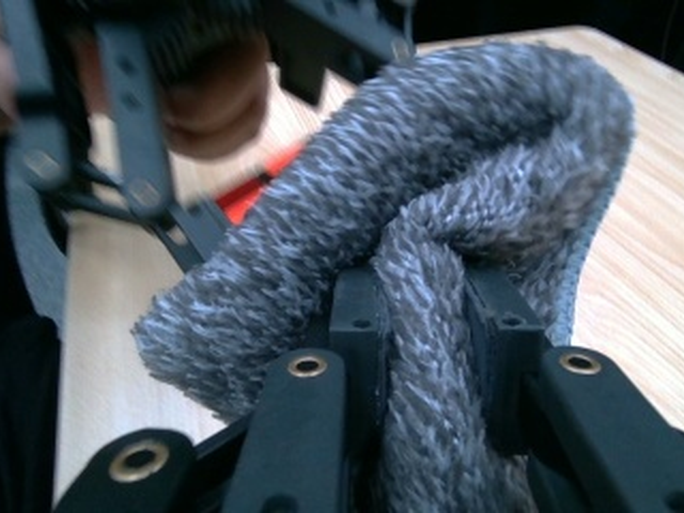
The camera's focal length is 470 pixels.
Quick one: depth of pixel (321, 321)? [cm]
8.3 centimetres
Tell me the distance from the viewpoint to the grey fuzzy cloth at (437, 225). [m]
0.082 metres
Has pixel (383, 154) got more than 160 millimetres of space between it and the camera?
No
